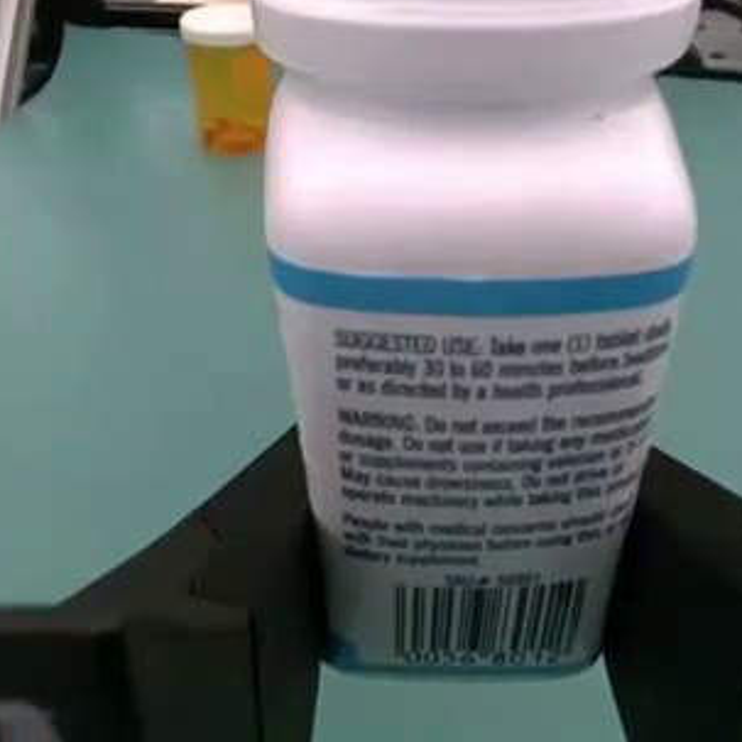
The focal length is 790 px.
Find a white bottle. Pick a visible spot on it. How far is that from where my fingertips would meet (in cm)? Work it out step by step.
Where the fingertips would meet: at (444, 442), depth ≈ 10.9 cm
White bottle: at (476, 11), depth ≈ 5.7 cm
Ahead = object depth - fingertip depth = 5.7 - 10.9 = -5.2 cm
Right of the fingertips ≈ -0.3 cm
Down from the fingertips ≈ -4.0 cm
Total distance = √(ahead² + right² + down²) = √((-5.2)² + (-0.3)² + (-4.0)²) = 6.6 cm
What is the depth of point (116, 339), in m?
0.290
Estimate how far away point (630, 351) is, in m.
0.067
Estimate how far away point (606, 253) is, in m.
0.062
